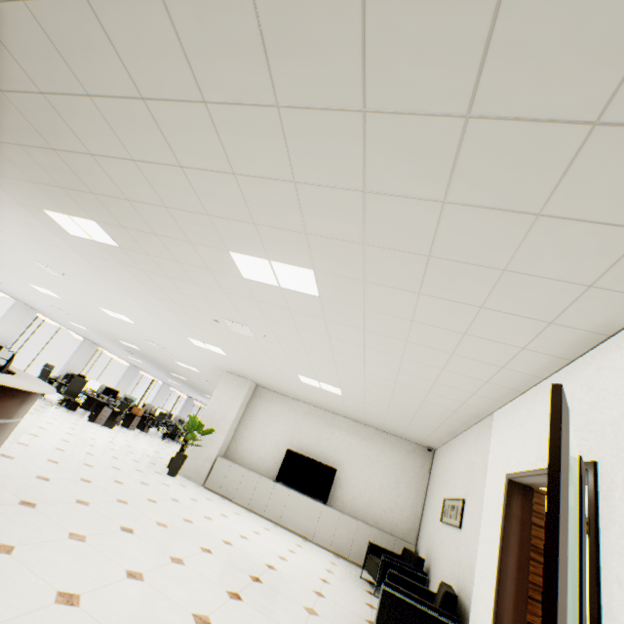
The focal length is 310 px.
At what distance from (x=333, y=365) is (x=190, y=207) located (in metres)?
3.40

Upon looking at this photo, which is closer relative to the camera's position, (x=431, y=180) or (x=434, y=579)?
(x=431, y=180)

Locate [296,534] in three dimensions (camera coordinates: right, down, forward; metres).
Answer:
(-0.35, 5.22, 7.31)

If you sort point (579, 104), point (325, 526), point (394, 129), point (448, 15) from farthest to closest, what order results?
point (325, 526) > point (394, 129) > point (579, 104) > point (448, 15)

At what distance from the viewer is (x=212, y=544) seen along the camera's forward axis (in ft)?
14.5

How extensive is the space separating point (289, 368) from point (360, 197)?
16.3ft

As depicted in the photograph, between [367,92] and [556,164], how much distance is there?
3.19 feet

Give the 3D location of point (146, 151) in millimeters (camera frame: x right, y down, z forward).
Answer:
(-1315, -1276, 2482)

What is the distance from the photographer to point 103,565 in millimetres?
2773

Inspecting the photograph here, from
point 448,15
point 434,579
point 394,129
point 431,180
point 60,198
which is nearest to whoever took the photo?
point 448,15

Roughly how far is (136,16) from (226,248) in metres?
1.89

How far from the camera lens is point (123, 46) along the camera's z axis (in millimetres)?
1796

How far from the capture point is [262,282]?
12.0ft

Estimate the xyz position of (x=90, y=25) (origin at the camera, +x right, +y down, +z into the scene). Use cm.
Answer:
(-125, -162, 176)

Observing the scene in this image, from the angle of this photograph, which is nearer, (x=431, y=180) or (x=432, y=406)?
(x=431, y=180)

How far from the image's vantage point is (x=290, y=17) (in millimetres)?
1385

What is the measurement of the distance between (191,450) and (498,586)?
7.81 metres

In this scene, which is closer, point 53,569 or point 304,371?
point 53,569

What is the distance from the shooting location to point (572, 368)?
274 centimetres

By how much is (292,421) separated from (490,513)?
20.2ft

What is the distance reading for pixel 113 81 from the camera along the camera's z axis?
2.03m

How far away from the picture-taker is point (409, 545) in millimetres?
6895

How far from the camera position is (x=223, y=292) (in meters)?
4.36
